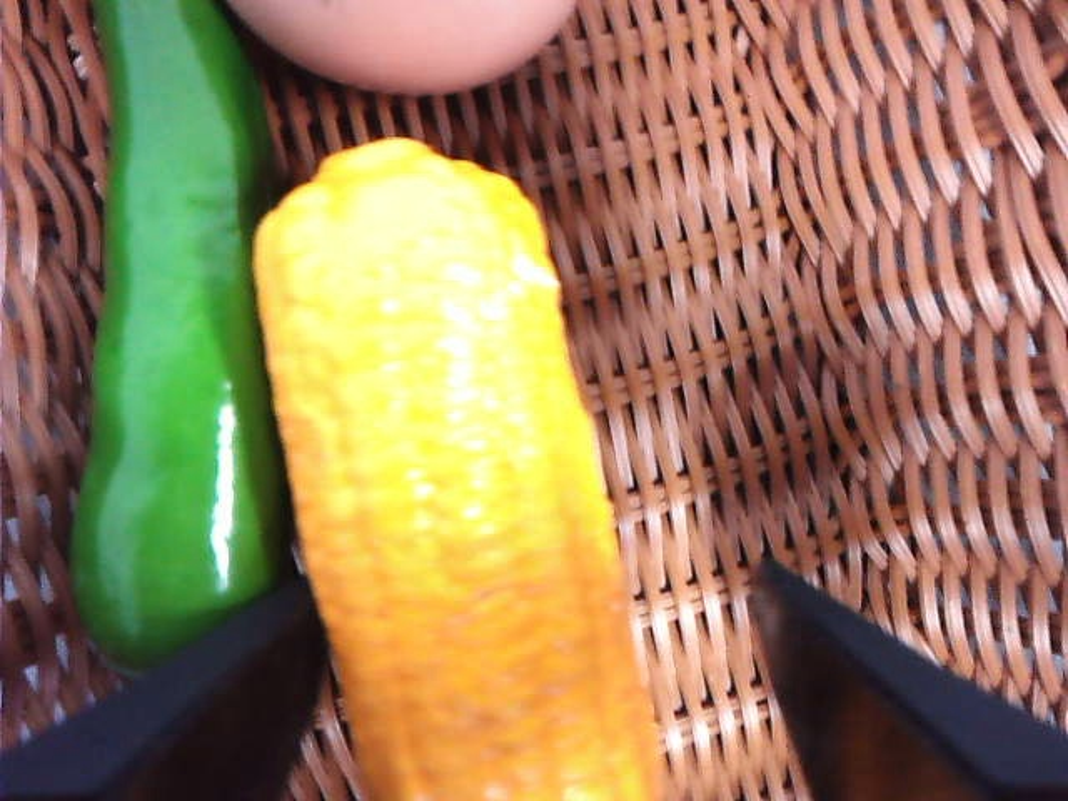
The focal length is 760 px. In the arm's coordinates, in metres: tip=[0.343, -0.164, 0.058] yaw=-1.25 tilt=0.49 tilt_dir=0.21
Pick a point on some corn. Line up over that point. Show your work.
Corn: at (453, 503)
Going straight down, the gripper lands at: (552, 583)
Error right in the picture ≈ -0.015 m
Error up in the picture ≈ 0.013 m
Picture right, in the arm's axes = (cos(yaw), sin(yaw)) = (cos(-1.25), sin(-1.25)) = (0.315, -0.949)
Picture up, in the arm's axes = (-sin(yaw), cos(yaw)) = (0.949, 0.315)
Move = error right * picture right + error up * picture up = -0.015 * (0.315, -0.949) + 0.013 * (0.949, 0.315) = (0.008, 0.018) m
Target = tip + move = (0.343, -0.164) + (0.008, 0.018) = (0.351, -0.146) m
Length of the move = sqrt(0.008^2 + 0.018^2) = 0.01970 m
Lined up before the move (within 0.02 m)? 0.01970 < 0.02, so yes
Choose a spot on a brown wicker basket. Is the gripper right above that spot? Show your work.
Brown wicker basket: at (801, 251)
Going straight down, the gripper lands at: (552, 583)
Error right in the picture ≈ 0.051 m
Error up in the picture ≈ 0.062 m
Picture right, in the arm's axes = (cos(yaw), sin(yaw)) = (cos(-1.25), sin(-1.25)) = (0.315, -0.949)
Picture up, in the arm's axes = (-sin(yaw), cos(yaw)) = (0.949, 0.315)
Move = error right * picture right + error up * picture up = 0.051 * (0.315, -0.949) + 0.062 * (0.949, 0.315) = (0.075, -0.029) m
Target = tip + move = (0.343, -0.164) + (0.075, -0.029) = (0.418, -0.193) m
Length of the move = sqrt(0.075^2 + (-0.029)^2) = 0.080 m
Lined up (within 0.02 m)? 0.080 >= 0.02, so no
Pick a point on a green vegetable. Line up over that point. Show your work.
Green vegetable: at (169, 334)
Going straight down, the gripper lands at: (552, 583)
Error right in the picture ≈ -0.056 m
Error up in the picture ≈ 0.039 m
Picture right, in the arm's axes = (cos(yaw), sin(yaw)) = (cos(-1.25), sin(-1.25)) = (0.315, -0.949)
Picture up, in the arm's axes = (-sin(yaw), cos(yaw)) = (0.949, 0.315)
Move = error right * picture right + error up * picture up = -0.056 * (0.315, -0.949) + 0.039 * (0.949, 0.315) = (0.019, 0.065) m
Target = tip + move = (0.343, -0.164) + (0.019, 0.065) = (0.362, -0.099) m
Length of the move = sqrt(0.019^2 + 0.065^2) = 0.068 m
Lined up before the move (within 0.02 m)? 0.068 >= 0.02, so no
